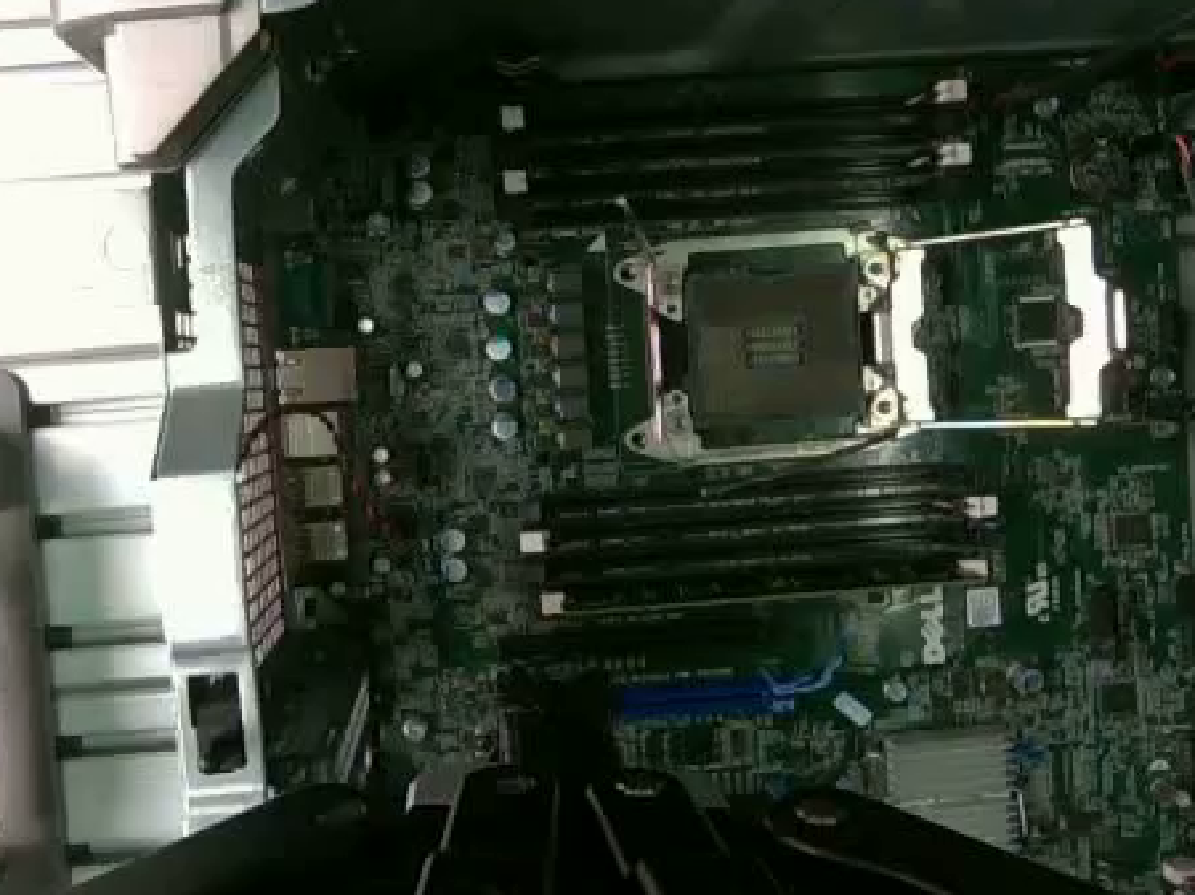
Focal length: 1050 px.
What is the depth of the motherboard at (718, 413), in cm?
35.4
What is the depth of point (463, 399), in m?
0.350
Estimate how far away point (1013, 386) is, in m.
0.353
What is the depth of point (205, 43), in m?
0.201
